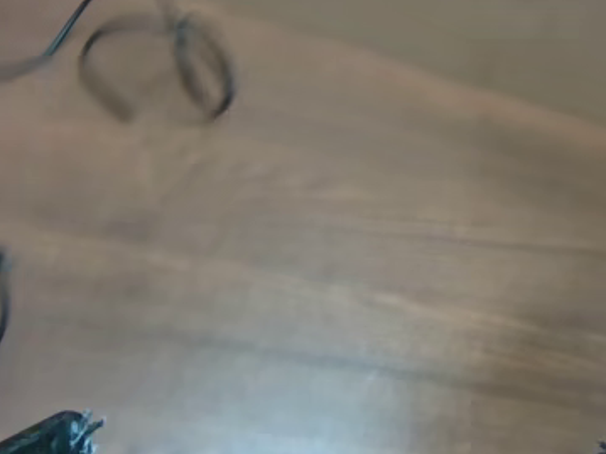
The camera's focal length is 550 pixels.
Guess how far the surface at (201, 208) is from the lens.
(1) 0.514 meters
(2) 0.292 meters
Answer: 1
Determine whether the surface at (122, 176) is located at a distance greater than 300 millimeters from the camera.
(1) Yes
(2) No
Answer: 1
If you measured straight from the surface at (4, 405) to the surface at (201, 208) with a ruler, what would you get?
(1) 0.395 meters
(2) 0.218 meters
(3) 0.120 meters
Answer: 2
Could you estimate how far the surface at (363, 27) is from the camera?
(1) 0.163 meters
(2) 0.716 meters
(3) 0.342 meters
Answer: 2
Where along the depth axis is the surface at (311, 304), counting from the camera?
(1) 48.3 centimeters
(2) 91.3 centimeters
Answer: 1
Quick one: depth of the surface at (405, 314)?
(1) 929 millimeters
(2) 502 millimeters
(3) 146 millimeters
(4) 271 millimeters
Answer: 2
